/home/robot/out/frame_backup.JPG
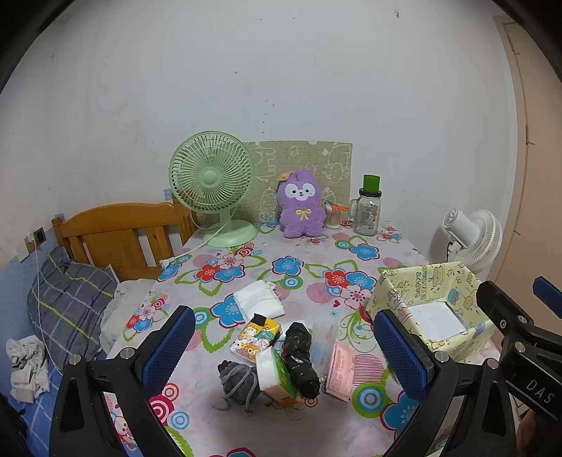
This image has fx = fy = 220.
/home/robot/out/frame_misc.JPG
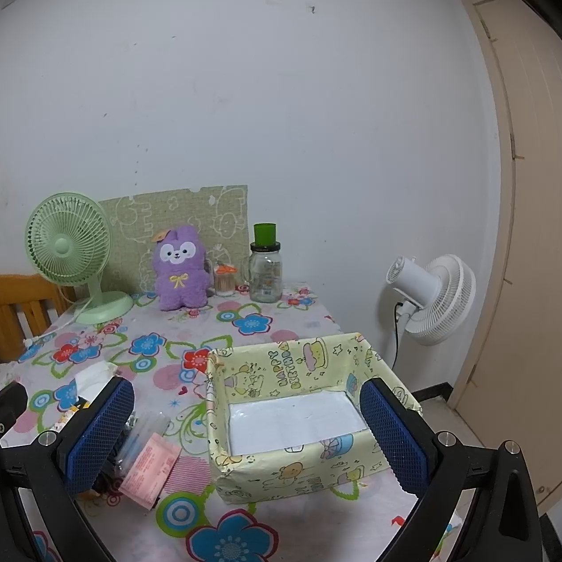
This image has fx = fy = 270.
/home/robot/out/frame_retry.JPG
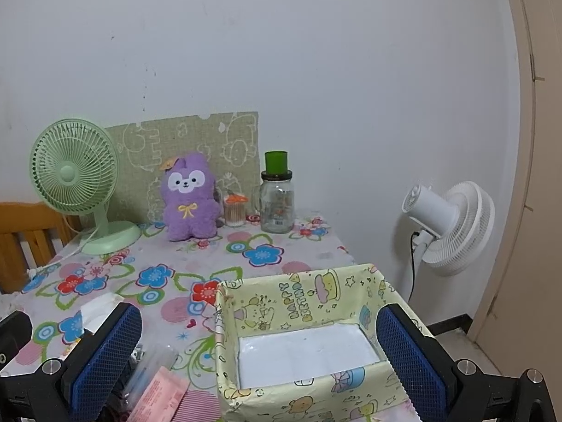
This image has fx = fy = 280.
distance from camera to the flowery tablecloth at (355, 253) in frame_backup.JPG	56 centimetres
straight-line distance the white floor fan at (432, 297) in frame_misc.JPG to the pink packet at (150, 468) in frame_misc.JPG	77 centimetres
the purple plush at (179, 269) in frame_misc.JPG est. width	13 centimetres
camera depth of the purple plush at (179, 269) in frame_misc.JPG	64 centimetres
